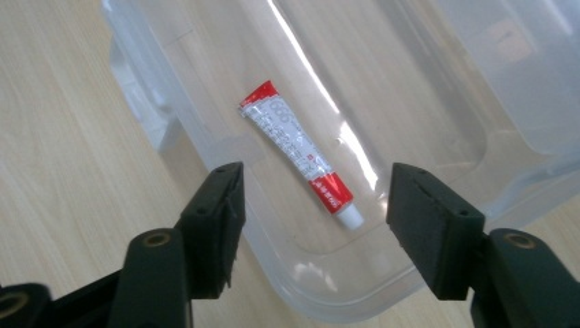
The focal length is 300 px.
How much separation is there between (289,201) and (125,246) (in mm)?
135

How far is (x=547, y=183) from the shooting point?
0.233 metres

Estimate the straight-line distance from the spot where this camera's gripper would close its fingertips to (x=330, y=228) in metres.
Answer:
0.131

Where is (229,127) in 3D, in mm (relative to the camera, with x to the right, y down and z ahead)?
(-49, -29, 240)

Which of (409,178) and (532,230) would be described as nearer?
(409,178)

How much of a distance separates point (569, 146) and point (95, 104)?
386 mm

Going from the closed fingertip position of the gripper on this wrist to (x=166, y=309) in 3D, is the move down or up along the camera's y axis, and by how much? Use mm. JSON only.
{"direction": "down", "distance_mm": 17}

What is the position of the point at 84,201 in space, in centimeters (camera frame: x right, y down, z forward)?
(-16.5, 3.1, 23.8)

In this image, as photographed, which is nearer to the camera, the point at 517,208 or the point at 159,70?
the point at 159,70

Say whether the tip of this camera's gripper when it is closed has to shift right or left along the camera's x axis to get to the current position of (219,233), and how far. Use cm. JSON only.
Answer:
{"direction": "left", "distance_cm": 2.6}

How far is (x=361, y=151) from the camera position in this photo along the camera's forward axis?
0.238 metres

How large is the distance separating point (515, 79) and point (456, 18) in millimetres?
69

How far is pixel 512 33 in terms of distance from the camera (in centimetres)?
24.3

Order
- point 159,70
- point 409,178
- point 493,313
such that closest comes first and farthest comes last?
point 493,313
point 409,178
point 159,70

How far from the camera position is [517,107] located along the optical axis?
0.783 feet

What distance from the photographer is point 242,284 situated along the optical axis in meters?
0.232

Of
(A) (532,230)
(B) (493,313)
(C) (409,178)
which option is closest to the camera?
(B) (493,313)

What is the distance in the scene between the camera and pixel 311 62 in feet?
0.798

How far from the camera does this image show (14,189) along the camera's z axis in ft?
0.785

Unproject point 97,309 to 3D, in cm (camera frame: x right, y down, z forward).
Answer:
(-4.0, 3.0, 6.1)

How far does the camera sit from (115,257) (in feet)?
0.768

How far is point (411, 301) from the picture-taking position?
0.751ft

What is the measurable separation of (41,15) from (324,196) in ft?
0.917

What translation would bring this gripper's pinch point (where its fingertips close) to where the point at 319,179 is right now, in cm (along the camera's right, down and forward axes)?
(1.3, 0.5, 10.3)

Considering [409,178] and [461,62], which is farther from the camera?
[461,62]

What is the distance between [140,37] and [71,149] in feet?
0.499

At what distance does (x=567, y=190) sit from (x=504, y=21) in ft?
0.477
